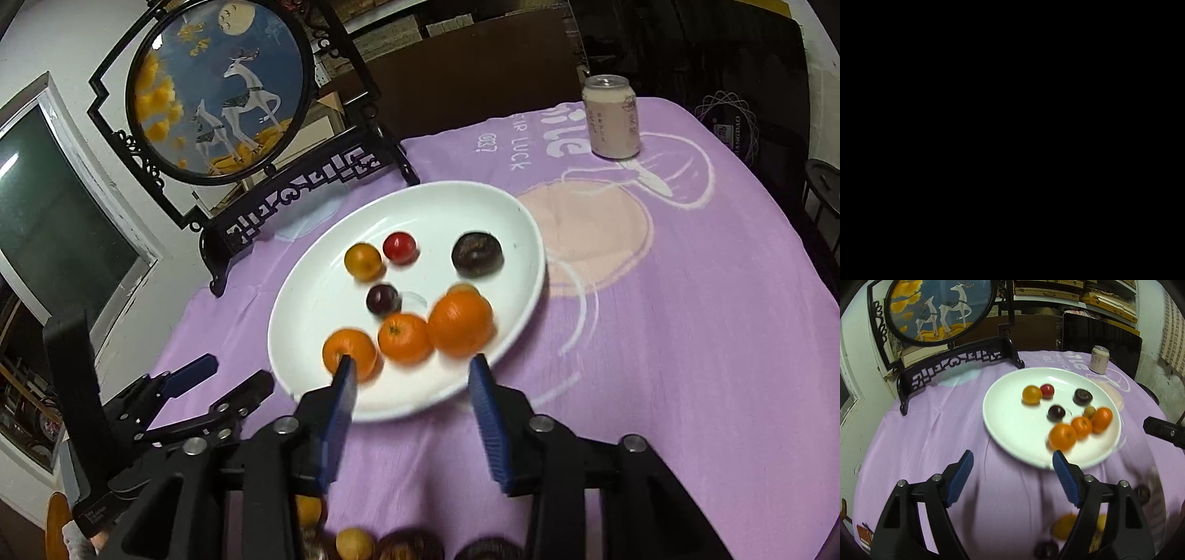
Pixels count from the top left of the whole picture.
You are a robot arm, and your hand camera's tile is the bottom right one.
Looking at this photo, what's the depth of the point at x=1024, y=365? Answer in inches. It's 15.8 in away.
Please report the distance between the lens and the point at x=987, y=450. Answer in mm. Around 196 mm.
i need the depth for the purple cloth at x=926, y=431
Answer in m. The camera is 0.228 m from the purple cloth at x=926, y=431.
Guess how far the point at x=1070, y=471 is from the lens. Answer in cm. Roughly 8.2 cm from the viewpoint.
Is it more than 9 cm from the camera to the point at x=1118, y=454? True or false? True
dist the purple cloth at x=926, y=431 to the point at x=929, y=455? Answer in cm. They're about 6.3 cm apart.
